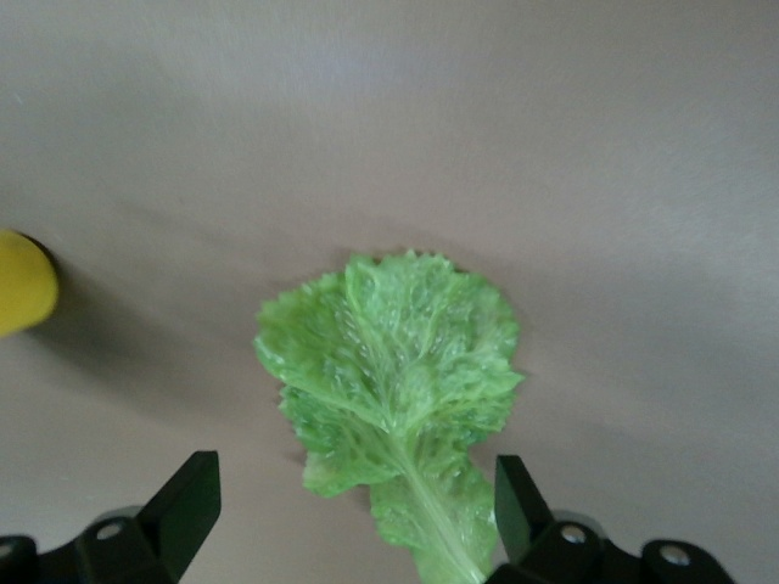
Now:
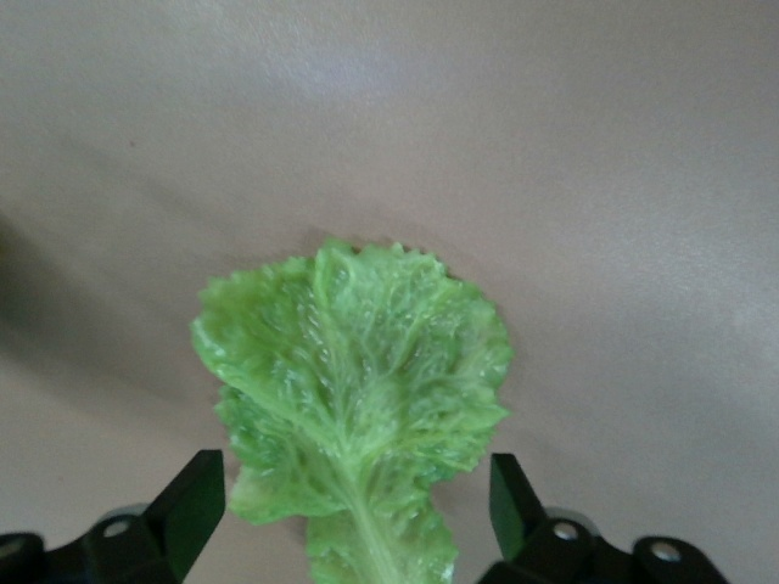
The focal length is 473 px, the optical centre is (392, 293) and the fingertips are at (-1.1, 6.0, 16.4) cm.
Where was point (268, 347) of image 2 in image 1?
[317, 351]
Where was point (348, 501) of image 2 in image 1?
[401, 467]
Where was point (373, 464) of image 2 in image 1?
[417, 434]
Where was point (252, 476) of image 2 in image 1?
[318, 459]
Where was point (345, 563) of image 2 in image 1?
[405, 519]
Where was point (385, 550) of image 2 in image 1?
[437, 504]
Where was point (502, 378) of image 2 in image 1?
[513, 349]
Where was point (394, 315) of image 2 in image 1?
[416, 310]
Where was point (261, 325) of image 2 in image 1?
[308, 334]
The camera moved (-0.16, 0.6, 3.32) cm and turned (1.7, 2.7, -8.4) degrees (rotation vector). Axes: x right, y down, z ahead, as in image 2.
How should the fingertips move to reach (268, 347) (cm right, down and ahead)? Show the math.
Same point in image 1: (317, 351)
Lens distortion: small
Without the rotation = (317, 351) rotated by (-1.7, -2.7, 8.4) degrees = (285, 352)
Shift in x = 285 − 268 = 17 px
Pixels from centre = 285 − 392 = -107 px
Depth = (focal length × move right − pixels from centre × move ahead) / shift = (473 × (-0.16) − (-107) × 3.32) / 17 = (-75.68 − (-355.24)) / 17 = 279.56 / 17 = 16.4 cm
Right of the camera = (x − centre x) × depth / focal length = (268 − 392) × 16.4 / 473 = -4.3 cm
Down from the camera = (y − centre y) × depth / focal length = (347 − 293) × 16.4 / 473 = 1.9 cm
From the fingertips = (right, down, depth) − fingertips = (-4.3, 1.9, 16.4) − (-1.1, 6.0, 16.4) = (-3.2, -4.1, 0.0) cm
Would closing now pinch that exact spot? no
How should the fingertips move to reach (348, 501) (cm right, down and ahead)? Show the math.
Same point in image 1: (401, 467)
Lens distortion: small
Without the rotation = (401, 467) rotated by (-1.7, -2.7, 8.4) degrees = (352, 481)
Shift in y = 481 − 501 = -20 px
Pixels from centre = 481 − 293 = 188 px
Depth = (focal length × move down − pixels from centre × move ahead) / shift = (473 × 0.6 − 188 × 3.32) / (-20) = (283.8 − 624.16) / (-20) = -340.36 / (-20) = 17.0 cm
Right of the camera = (x − centre x) × depth / focal length = (348 − 392) × 17.0 / 473 = -1.6 cm
Down from the camera = (y − centre y) × depth / focal length = (501 − 293) × 17.0 / 473 = 7.5 cm
From the fingertips = (right, down, depth) − fingertips = (-1.6, 7.5, 17.0) − (-1.1, 6.0, 16.4) = (-0.5, 1.5, 0.6) cm
Would closing now pinch that exact spot? maybe
